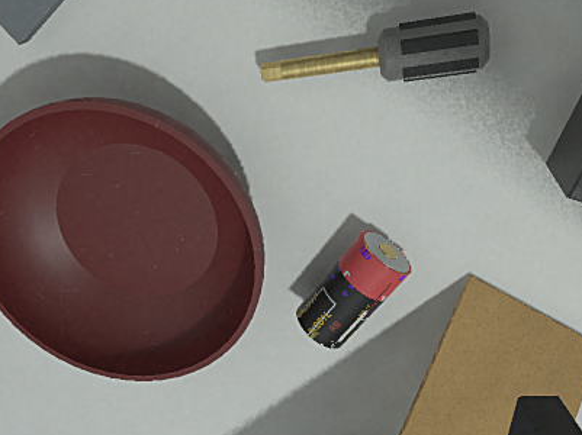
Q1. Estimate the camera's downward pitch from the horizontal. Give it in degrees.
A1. 64

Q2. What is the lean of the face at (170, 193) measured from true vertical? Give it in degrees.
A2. 90

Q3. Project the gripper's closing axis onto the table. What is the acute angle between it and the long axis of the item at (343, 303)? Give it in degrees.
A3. 57

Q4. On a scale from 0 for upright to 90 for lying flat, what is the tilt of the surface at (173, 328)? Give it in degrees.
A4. 48

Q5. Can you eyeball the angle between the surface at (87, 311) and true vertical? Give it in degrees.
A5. 50

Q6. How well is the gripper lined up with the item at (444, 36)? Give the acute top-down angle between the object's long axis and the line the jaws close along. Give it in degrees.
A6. 10

